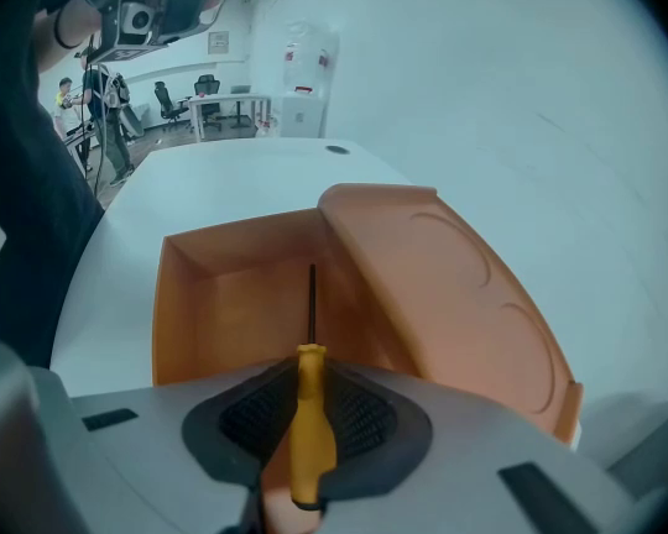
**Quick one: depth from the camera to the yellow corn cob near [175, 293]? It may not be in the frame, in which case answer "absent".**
absent

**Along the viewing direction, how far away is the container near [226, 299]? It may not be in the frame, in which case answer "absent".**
14.5 centimeters.

